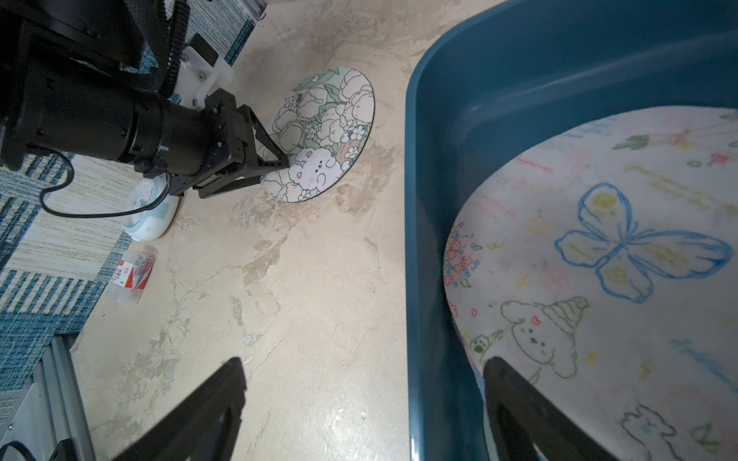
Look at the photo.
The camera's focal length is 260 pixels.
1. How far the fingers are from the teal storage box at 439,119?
19.0 cm.
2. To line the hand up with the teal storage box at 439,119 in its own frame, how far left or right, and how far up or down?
6.0 cm right; 6.7 cm up.
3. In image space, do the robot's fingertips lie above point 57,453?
Yes.
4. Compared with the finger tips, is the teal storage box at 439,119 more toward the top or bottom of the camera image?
Top.
